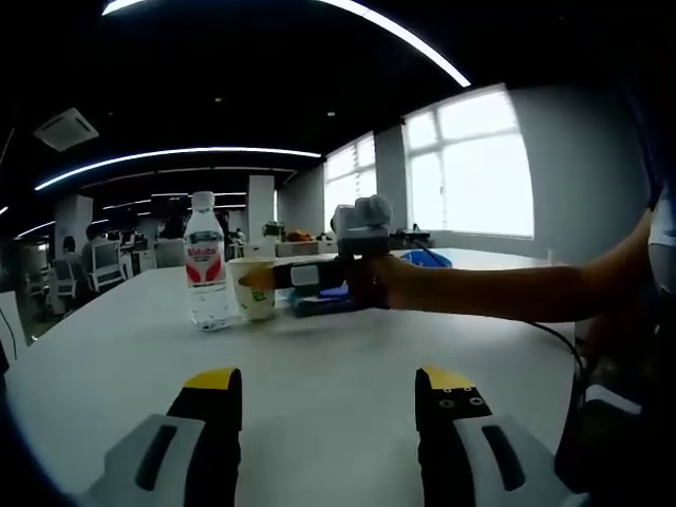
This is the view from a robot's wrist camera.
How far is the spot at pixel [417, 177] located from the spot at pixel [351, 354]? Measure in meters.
3.17 meters
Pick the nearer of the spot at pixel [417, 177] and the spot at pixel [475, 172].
the spot at pixel [475, 172]
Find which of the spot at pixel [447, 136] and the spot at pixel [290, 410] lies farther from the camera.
the spot at pixel [447, 136]
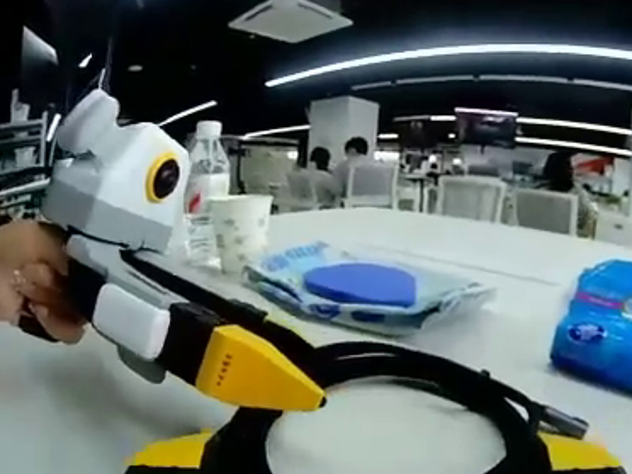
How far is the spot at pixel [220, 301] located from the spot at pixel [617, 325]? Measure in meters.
0.24 meters
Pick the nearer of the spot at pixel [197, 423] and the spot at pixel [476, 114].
the spot at pixel [197, 423]
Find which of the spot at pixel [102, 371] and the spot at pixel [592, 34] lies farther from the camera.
the spot at pixel [592, 34]
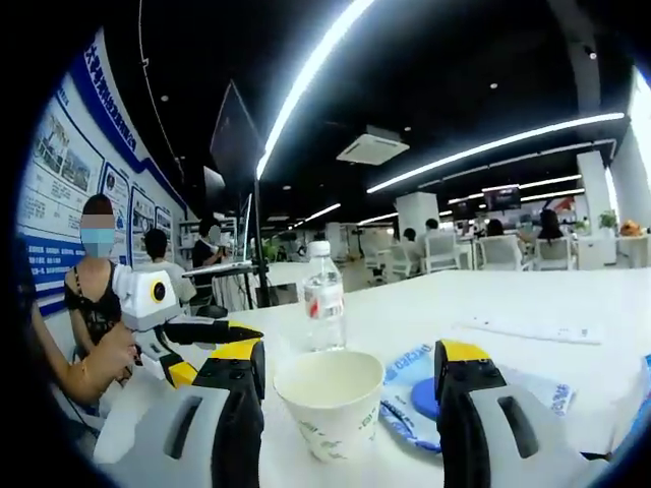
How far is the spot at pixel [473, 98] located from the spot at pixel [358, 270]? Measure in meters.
4.52 meters
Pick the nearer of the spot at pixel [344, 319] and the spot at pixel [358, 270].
the spot at pixel [344, 319]
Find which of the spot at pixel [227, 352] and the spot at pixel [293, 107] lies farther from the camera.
the spot at pixel [293, 107]
